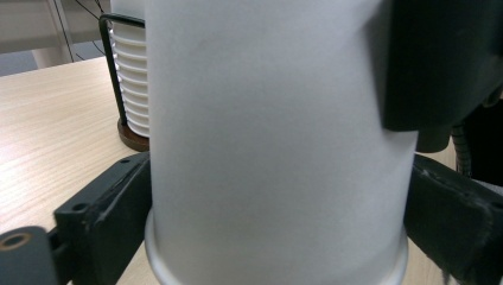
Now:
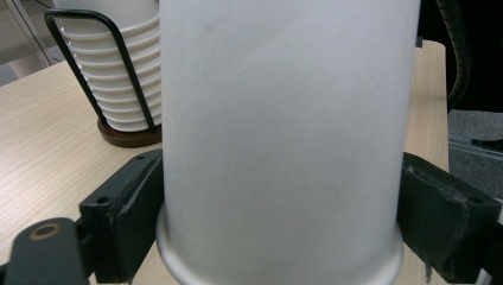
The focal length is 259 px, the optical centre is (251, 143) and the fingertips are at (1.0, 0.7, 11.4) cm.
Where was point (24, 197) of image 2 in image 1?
[30, 183]
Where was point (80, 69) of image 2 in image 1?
[116, 70]
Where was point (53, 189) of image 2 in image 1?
[63, 179]
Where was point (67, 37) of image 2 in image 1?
[114, 39]
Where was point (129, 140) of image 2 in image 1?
[144, 145]
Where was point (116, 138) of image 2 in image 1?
[134, 141]
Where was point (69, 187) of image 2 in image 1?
[80, 179]
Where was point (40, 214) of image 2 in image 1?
[46, 201]
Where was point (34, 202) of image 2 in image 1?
[42, 189]
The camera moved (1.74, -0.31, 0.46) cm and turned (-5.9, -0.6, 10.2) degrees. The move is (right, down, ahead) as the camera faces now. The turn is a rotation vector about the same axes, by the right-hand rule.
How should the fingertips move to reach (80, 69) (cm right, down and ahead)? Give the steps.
In image 1: (116, 70)
Lens distortion: small
With the camera's turn undone = (116, 70) rotated by (5.9, 0.6, -10.2) degrees = (102, 67)
Disparity in x = 102 - 80 = 22 px
Pixels from centre = 102 - 251 = -149 px
Depth = (focal length * move right - pixels from centre * move ahead) / disparity = (259 * 1.74 - (-149) * 0.46) / 22 = (450.66 - (-68.54)) / 22 = 519.2 / 22 = 23.6 cm
Right of the camera: about -15.9 cm
Down from the camera: about -6.8 cm
From the fingertips = (right, down, depth) - fingertips = (-15.9, -6.8, 23.6) - (1.0, 0.7, 11.4) = (-16.9, -7.5, 12.2) cm
Is that point where the fingertips would close? no
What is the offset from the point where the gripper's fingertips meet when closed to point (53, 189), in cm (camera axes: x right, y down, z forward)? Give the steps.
In image 1: (63, 179)
Lens distortion: small
With the camera's turn undone = (63, 179) rotated by (5.9, 0.6, -10.2) degrees = (77, 184)
Disparity in x = 77 - 53 = 24 px
Pixels from centre = 77 - 251 = -174 px
Depth = (focal length * move right - pixels from centre * move ahead) / disparity = (259 * 1.74 - (-174) * 0.46) / 24 = (450.66 - (-80.04)) / 24 = 530.7 / 24 = 22.1 cm
Right of the camera: about -17.1 cm
Down from the camera: about 4.0 cm
From the fingertips = (right, down, depth) - fingertips = (-17.1, 4.0, 22.1) - (1.0, 0.7, 11.4) = (-18.1, 3.3, 10.7) cm
Is that point where the fingertips would close? no
